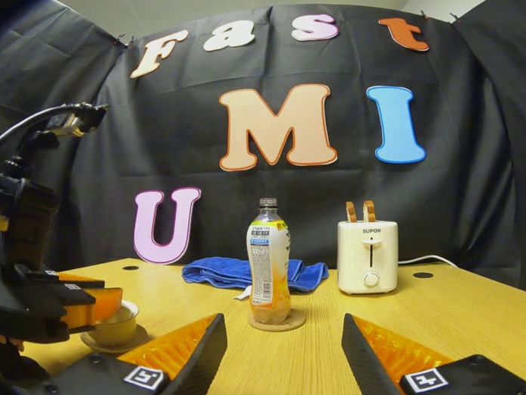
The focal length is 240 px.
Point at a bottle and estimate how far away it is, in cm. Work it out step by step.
Pixel: (268, 235)
Endpoints: (249, 261), (288, 261)
Apparent size = 288 - 249 = 39 px
Physical size ≈ 5.7 cm
Distance = focal length · physical size / apparent size = 240 · 5.7 / 39 = 35.1 cm
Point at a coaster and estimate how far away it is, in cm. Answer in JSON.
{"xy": [295, 318], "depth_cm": 37.6}
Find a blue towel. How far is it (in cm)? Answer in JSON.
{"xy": [220, 271], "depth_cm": 60.2}
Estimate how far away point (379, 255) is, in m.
0.46
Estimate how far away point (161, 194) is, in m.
0.81
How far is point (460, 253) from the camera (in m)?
0.65
